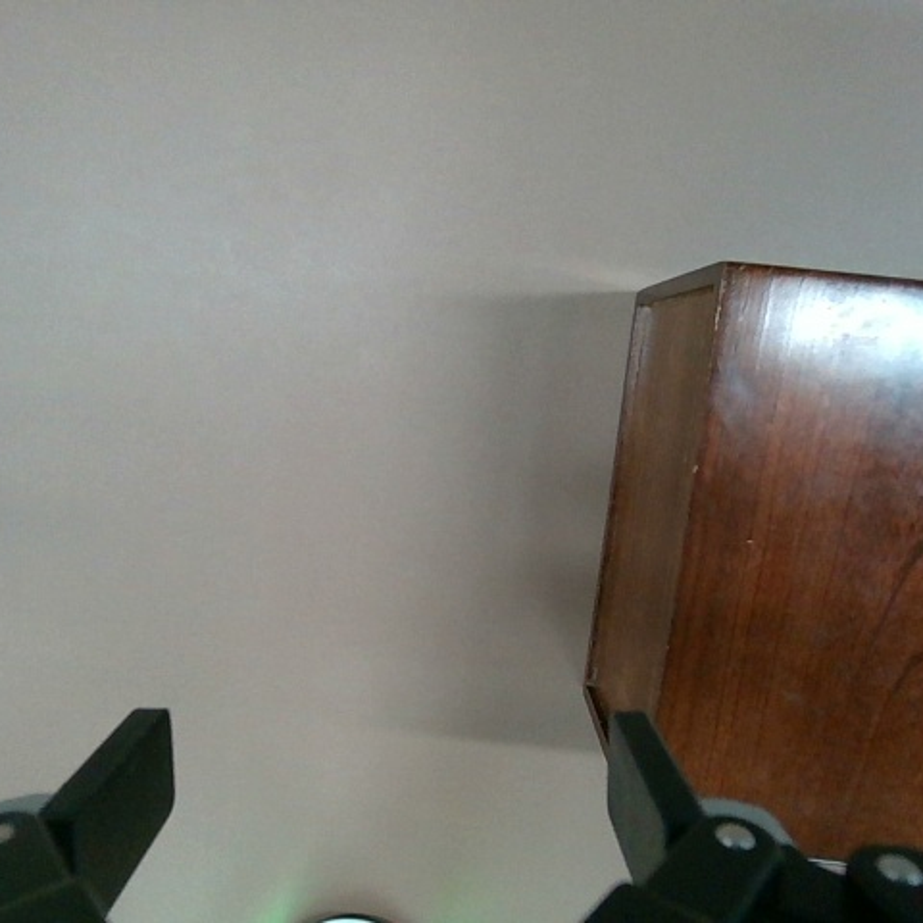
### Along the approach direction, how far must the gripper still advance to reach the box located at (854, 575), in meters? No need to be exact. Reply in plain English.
The box located at (854, 575) lies ahead of the gripper tips, along the gripper axis, by 0.25 m.

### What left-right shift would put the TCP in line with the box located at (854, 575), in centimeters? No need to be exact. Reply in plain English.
In the left-right direction, the box located at (854, 575) is displaced from the claw by 25 cm to the right.

